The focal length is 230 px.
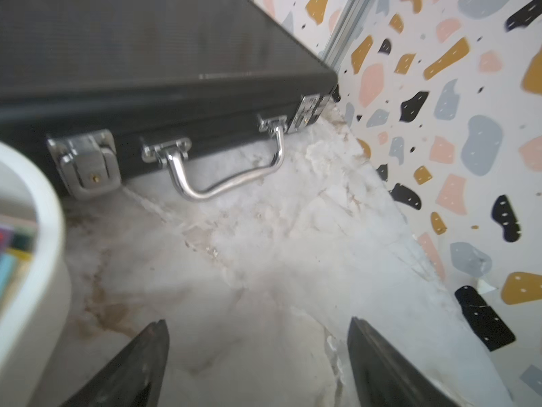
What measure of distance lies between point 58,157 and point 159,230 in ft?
0.213

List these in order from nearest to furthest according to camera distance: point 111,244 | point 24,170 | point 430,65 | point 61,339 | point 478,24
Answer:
point 24,170, point 61,339, point 111,244, point 478,24, point 430,65

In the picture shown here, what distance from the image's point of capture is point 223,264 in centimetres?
15.4

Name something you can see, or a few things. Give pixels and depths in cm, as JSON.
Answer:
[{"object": "chrome handle", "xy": [235, 183], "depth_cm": 19.0}]

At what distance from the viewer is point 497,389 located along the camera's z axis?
183mm

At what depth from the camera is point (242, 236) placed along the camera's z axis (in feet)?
0.562

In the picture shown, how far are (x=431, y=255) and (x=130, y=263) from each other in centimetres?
34.1

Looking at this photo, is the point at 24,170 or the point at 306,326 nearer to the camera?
the point at 24,170

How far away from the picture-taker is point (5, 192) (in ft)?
0.241

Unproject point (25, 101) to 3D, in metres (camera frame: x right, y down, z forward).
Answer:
(-0.106, -0.041, 0.092)

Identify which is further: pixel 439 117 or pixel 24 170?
pixel 439 117

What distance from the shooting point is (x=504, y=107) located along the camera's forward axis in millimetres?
254

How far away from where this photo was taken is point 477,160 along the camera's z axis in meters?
0.272

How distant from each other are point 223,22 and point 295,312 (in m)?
0.246

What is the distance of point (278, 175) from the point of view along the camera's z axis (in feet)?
0.734

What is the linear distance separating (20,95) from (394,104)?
0.413 m

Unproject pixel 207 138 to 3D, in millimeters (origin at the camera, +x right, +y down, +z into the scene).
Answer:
(-50, -48, 177)

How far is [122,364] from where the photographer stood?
6.8cm
